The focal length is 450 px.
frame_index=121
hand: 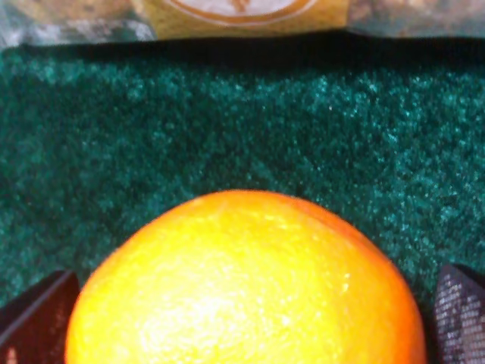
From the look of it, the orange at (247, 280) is 78 mm from the camera.
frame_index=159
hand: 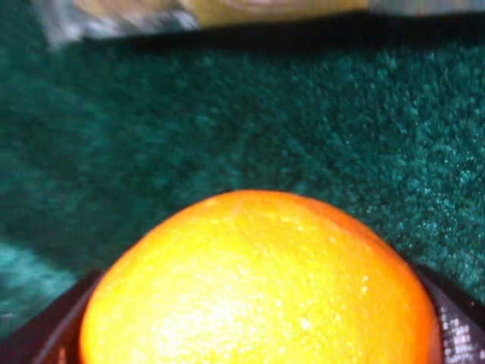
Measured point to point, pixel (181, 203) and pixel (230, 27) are 57 mm apart.
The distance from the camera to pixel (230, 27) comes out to 134 mm.
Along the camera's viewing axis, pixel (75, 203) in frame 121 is 132 mm out.
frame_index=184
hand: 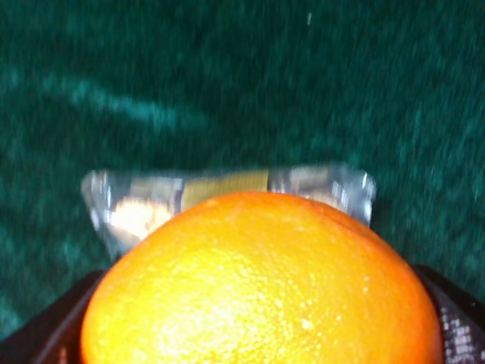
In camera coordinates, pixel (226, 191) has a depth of 214 mm.
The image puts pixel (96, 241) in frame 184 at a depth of 254 mm.
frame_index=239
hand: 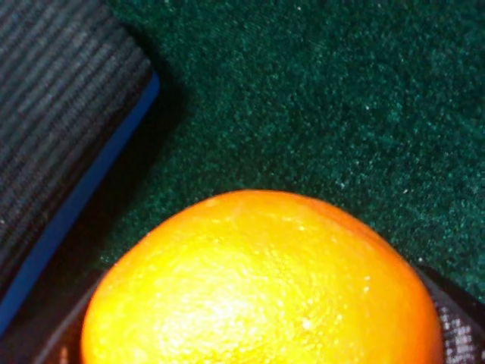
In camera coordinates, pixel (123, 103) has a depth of 121 mm.
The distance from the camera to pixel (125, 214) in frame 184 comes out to 217 mm.
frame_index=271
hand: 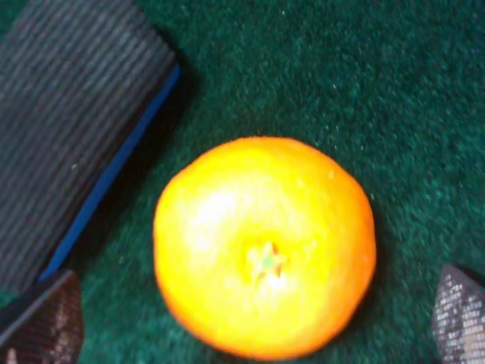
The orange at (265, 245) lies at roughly 132 mm from the camera.
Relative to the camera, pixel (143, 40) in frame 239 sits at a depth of 141 mm.
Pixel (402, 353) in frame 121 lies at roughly 81 mm from the camera.
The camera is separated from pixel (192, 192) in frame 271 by 139 mm.
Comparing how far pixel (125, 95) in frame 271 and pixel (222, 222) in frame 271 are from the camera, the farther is pixel (125, 95) in frame 271.
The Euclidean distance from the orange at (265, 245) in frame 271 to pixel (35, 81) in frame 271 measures 98 mm.
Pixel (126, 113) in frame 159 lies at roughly 147 mm from the camera.
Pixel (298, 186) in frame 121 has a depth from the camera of 123 mm.
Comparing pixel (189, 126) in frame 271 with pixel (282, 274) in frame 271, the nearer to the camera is pixel (282, 274) in frame 271.
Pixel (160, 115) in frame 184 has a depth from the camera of 234 mm.
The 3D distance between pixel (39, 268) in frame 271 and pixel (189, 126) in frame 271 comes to 78 mm.
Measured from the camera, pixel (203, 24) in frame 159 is 122 mm away.
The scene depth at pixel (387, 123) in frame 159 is 133 mm.
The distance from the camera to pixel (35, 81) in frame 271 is 159 mm.
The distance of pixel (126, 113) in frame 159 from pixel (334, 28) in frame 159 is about 69 mm.
